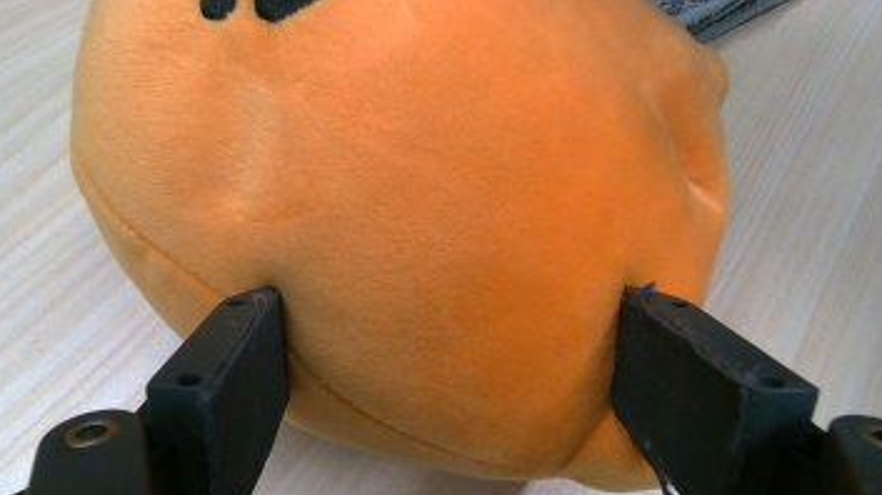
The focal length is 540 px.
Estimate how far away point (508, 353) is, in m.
0.08
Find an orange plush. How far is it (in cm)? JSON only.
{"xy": [433, 161], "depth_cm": 7.6}
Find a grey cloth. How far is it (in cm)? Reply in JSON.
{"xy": [708, 26], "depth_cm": 22.7}
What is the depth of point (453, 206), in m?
0.08
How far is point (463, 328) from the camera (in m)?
0.08
